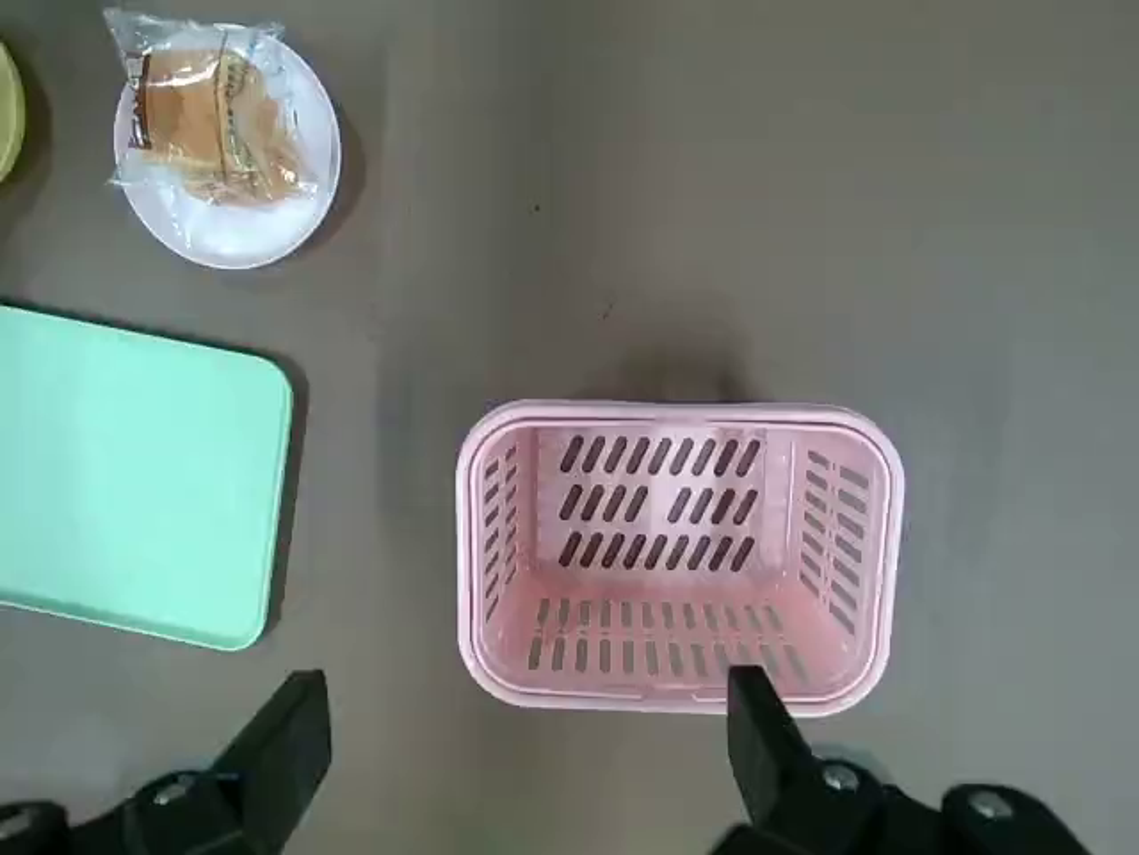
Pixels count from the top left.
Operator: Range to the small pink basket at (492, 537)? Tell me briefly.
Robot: The distance from the camera to the small pink basket at (492, 537) is 19.0 inches.
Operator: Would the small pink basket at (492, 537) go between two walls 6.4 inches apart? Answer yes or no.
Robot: no
